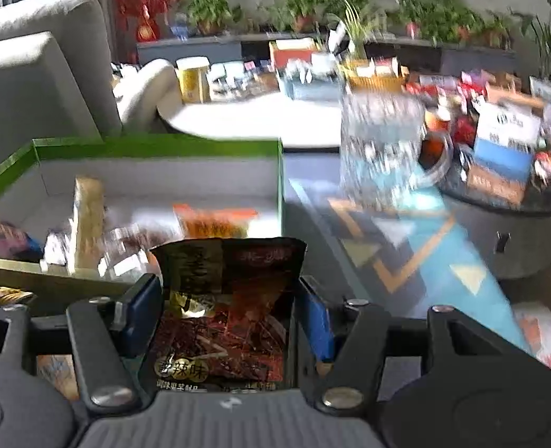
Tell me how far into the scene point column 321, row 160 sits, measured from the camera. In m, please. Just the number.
0.489
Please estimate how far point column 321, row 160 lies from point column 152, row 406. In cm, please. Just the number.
45.4
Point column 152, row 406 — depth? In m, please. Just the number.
0.055
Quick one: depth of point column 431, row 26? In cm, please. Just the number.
225.4
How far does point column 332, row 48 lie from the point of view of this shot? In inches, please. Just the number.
50.4
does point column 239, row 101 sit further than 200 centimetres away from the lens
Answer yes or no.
no
